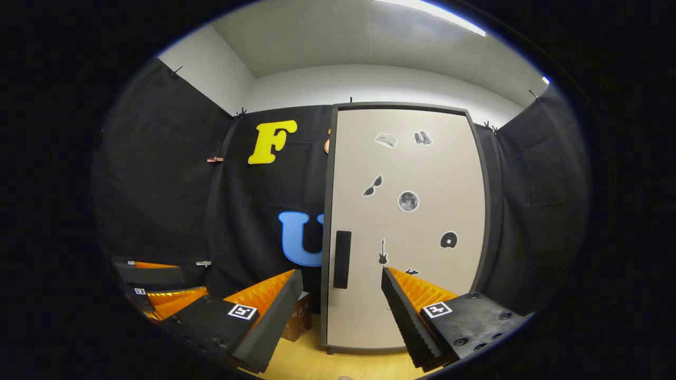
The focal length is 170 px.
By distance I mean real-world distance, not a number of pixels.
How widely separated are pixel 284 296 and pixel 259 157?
3.095ft

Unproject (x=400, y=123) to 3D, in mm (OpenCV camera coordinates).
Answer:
(150, -198, 366)

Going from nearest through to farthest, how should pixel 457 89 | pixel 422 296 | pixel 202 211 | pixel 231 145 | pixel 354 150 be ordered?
pixel 422 296
pixel 354 150
pixel 202 211
pixel 231 145
pixel 457 89

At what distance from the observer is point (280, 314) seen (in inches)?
3.03

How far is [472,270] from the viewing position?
0.850 ft

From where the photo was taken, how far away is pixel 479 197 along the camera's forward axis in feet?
0.935

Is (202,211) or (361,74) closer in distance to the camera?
(202,211)

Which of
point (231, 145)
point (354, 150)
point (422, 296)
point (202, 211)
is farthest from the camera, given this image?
point (231, 145)

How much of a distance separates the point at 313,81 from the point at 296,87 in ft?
0.614

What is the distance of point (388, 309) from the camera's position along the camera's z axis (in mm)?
289

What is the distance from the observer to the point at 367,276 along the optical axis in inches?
12.46

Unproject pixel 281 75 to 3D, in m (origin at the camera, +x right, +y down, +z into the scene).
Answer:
(-0.644, -1.521, 1.392)

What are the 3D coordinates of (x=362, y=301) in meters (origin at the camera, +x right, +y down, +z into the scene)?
(0.052, 0.272, 0.306)

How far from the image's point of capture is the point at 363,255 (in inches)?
12.93

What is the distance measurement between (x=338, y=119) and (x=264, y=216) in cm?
65.1

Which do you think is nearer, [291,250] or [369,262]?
[369,262]

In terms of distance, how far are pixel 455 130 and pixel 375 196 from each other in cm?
28.8

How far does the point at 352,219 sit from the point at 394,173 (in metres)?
0.141

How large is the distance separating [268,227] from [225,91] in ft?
4.797

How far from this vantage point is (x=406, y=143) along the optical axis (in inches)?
13.85

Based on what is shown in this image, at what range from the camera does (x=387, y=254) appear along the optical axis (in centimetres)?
31.8

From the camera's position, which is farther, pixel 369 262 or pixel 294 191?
pixel 294 191

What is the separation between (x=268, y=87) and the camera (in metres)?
1.350
